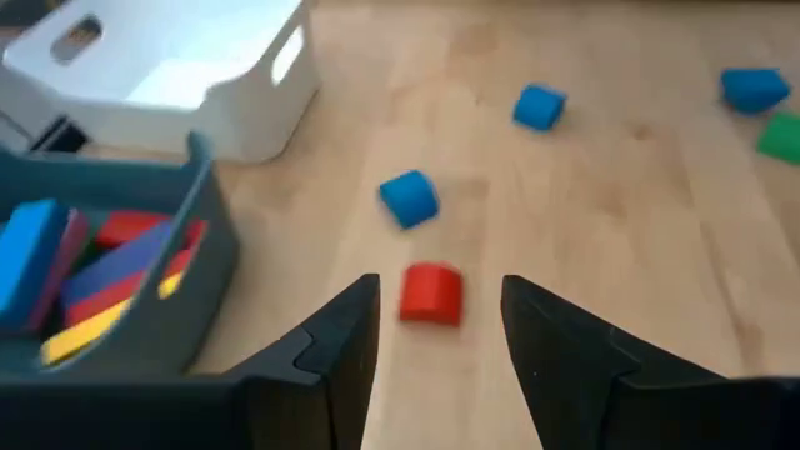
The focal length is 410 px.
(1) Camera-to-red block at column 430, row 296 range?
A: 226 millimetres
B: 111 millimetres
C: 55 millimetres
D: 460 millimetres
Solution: A
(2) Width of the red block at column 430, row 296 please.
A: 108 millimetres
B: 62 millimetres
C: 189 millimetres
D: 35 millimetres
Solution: D
